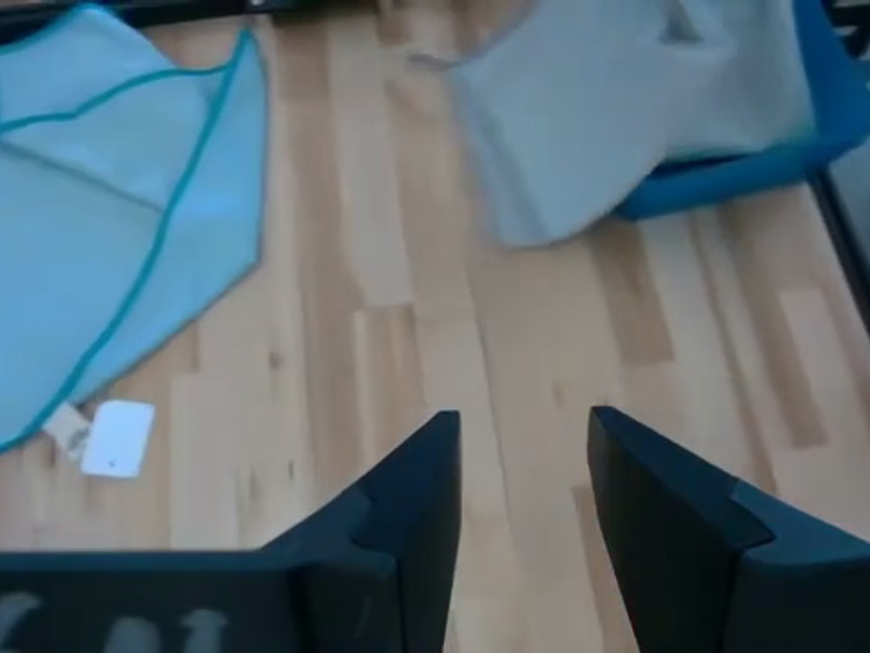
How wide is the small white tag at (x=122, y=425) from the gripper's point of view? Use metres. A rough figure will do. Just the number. 0.04
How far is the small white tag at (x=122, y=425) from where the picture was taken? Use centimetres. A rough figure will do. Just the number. 40
